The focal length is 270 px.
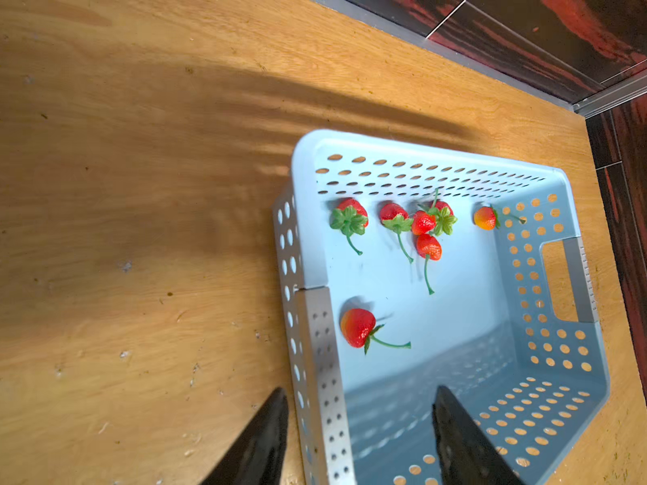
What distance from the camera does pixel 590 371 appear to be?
0.245 metres

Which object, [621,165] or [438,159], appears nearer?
[438,159]

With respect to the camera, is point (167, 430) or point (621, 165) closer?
point (167, 430)

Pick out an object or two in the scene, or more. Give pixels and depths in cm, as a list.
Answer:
- light blue basket [319, 336]: 11.1 cm

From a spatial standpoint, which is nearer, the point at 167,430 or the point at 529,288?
the point at 167,430

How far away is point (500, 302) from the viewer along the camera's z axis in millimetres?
304

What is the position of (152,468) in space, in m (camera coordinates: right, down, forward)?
(-0.087, 0.109, 0.149)

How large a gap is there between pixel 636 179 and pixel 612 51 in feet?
0.908

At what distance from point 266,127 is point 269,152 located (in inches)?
0.75

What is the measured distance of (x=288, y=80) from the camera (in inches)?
8.69

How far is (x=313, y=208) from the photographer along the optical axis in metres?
0.119

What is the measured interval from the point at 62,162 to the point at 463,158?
9.09 inches

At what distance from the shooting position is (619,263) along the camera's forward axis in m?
0.550

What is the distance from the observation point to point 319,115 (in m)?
0.230

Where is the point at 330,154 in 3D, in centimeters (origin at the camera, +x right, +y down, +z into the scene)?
(0.5, -4.2, 14.0)

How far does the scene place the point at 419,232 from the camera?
246mm

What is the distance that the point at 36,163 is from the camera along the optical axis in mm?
147

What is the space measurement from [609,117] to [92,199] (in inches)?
35.04
